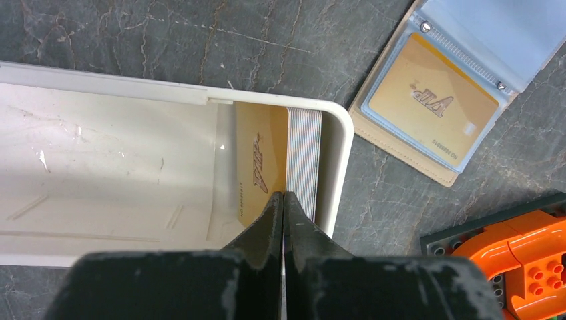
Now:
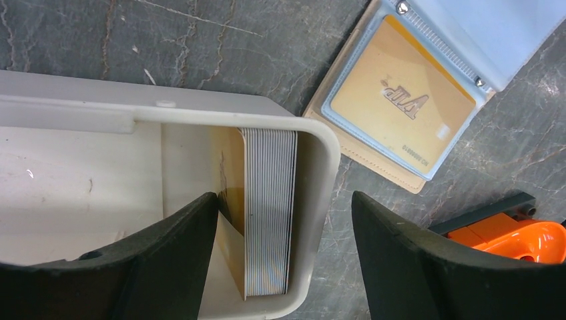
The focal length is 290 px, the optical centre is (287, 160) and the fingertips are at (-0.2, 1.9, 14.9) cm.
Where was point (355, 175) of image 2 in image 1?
[391, 169]
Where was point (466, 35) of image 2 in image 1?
[483, 46]
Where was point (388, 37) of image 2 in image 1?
[414, 50]
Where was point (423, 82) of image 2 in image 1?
[447, 86]
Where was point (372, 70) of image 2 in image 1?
[402, 76]
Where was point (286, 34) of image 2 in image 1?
[332, 51]
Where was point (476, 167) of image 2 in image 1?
[507, 165]
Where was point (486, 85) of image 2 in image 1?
[508, 88]
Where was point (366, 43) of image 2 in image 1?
[396, 55]
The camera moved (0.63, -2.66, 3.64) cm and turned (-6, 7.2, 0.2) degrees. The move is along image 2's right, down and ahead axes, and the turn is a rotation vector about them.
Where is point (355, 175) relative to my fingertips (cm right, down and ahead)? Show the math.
Match in image 1: (391, 169)
Lens distortion: small
Without the rotation = (391, 169) rotated by (6, -7.2, -0.2) degrees = (352, 138)
Parallax in y = 138 − 175 = -37 px
Pixels from centre = 138 − 160 = -22 px
Depth = (focal length × move down − pixels from centre × move ahead) / parallax = (290 × (-2.66) − (-22) × 3.64) / (-37) = (-771.4 − (-80.08)) / (-37) = -691.32 / (-37) = 18.7 cm
Right of the camera = (x − centre x) × depth / focal length = (355 − 287) × 18.7 / 290 = 4.4 cm
Down from the camera = (y − centre y) × depth / focal length = (175 − 160) × 18.7 / 290 = 1.0 cm
From the fingertips = (right, down, depth) − fingertips = (4.4, 1.0, 18.7) − (-0.2, 1.9, 14.9) = (4.6, -0.9, 3.8) cm
Between the fingers? no
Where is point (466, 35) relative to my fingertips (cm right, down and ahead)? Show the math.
Match in image 1: (483, 46)
Lens distortion: small
Without the rotation = (483, 46) rotated by (6, -7.2, -0.2) degrees = (441, 19)
Parallax in x = 441 − 466 = -25 px
Pixels from centre = 441 − 287 = 154 px
Depth = (focal length × move right − pixels from centre × move ahead) / parallax = (290 × 0.63 − 154 × 3.64) / (-25) = (182.7 − 560.56) / (-25) = -377.86 / (-25) = 15.1 cm
Right of the camera ≈ 9.4 cm
Down from the camera ≈ -6.7 cm
From the fingertips = (right, down, depth) − fingertips = (9.4, -6.7, 15.1) − (-0.2, 1.9, 14.9) = (9.6, -8.6, 0.2) cm
Between the fingers? no
